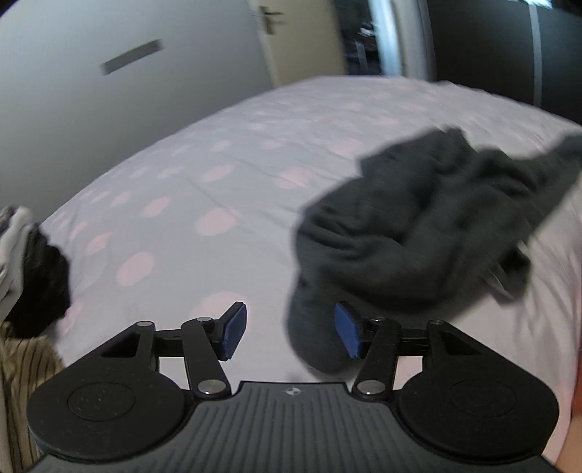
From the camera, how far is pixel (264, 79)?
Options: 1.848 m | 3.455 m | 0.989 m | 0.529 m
1.848 m
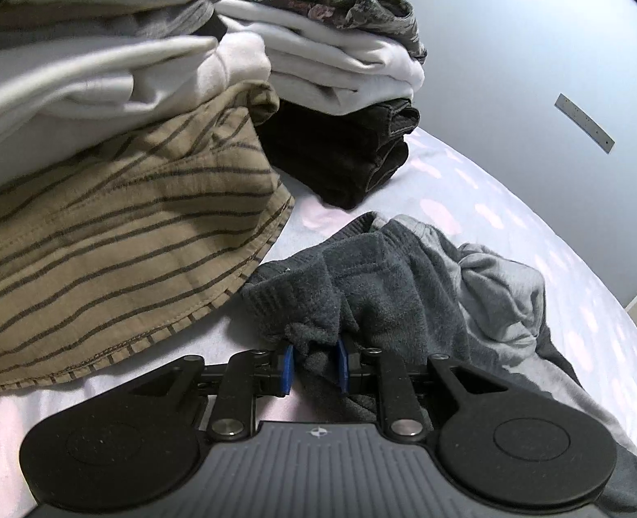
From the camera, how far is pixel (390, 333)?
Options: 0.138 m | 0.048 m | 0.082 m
0.138 m
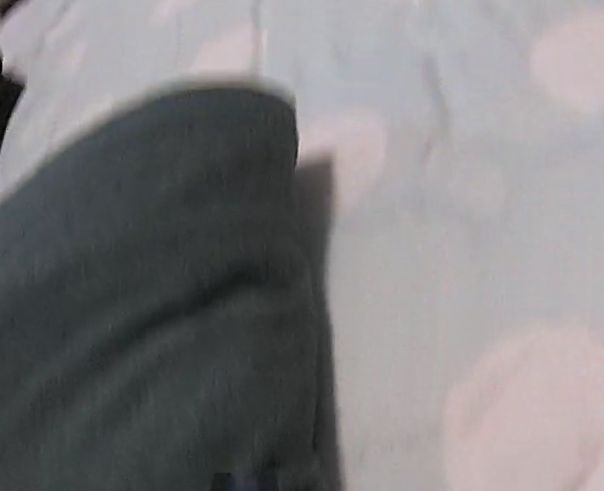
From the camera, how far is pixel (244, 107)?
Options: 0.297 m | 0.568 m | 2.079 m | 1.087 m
0.297 m
